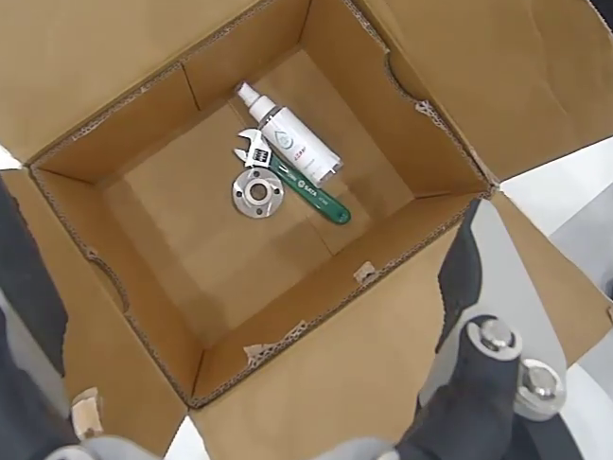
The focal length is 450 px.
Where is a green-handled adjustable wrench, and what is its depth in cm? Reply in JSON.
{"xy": [259, 154], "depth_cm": 51.8}
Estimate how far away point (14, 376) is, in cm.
7.3
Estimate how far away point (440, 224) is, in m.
0.382
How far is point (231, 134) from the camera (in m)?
0.526
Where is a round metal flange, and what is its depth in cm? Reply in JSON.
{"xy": [259, 196], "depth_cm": 51.9}
